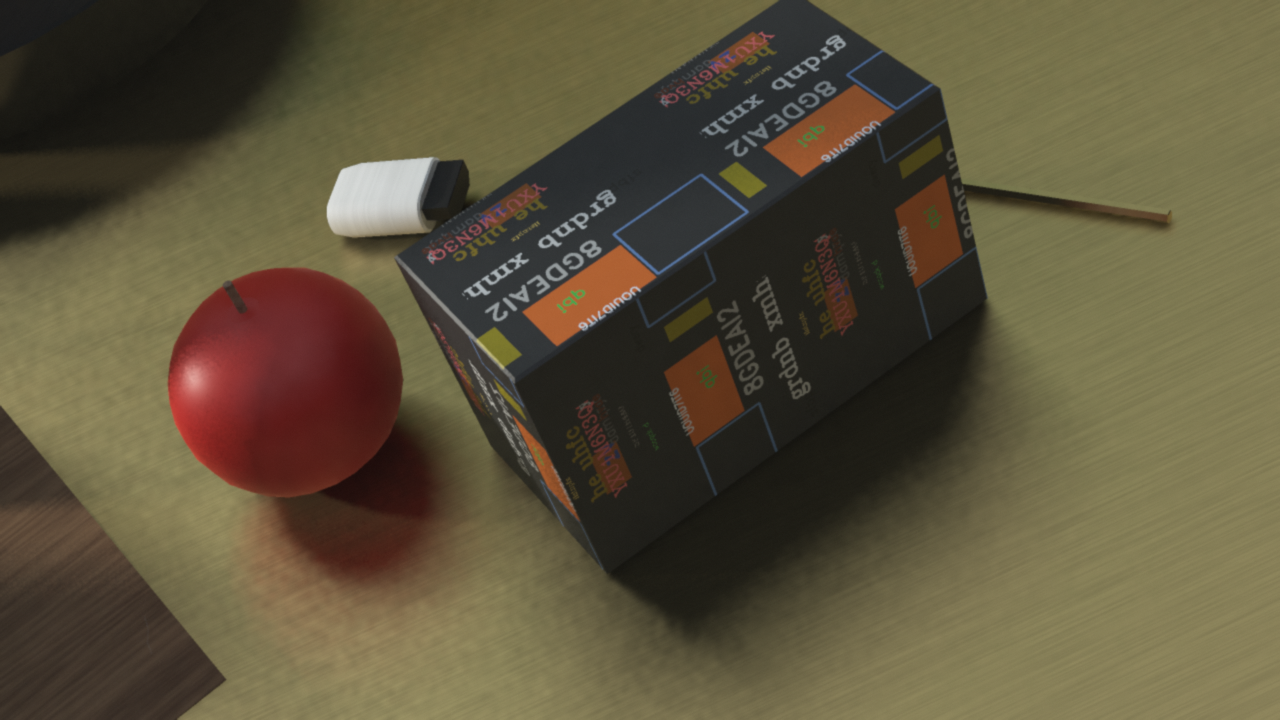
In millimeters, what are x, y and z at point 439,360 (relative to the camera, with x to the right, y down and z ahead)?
(-58, 0, 594)

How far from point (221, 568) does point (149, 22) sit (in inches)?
9.55

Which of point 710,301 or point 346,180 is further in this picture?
point 346,180

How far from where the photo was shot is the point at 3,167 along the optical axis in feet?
2.36

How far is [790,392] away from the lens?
20.72 inches

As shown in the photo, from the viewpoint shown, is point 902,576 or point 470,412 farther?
point 470,412

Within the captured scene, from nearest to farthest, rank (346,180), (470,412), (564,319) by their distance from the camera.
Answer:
(564,319) < (470,412) < (346,180)

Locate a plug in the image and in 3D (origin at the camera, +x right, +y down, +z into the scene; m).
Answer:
[397,196], at (-0.074, -0.050, 0.627)

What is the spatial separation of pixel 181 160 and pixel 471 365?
226 millimetres

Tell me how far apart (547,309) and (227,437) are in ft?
0.35

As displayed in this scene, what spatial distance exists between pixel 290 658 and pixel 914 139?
0.21 m

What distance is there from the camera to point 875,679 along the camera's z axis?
0.48 metres

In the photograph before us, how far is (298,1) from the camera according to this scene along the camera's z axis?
0.74m

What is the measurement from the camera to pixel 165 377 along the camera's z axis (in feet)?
2.04

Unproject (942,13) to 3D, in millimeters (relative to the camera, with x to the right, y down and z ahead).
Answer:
(93, -106, 635)

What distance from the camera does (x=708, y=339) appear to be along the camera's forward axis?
49.9 centimetres

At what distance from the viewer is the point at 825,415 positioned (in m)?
0.54

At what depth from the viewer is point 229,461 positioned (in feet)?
1.78
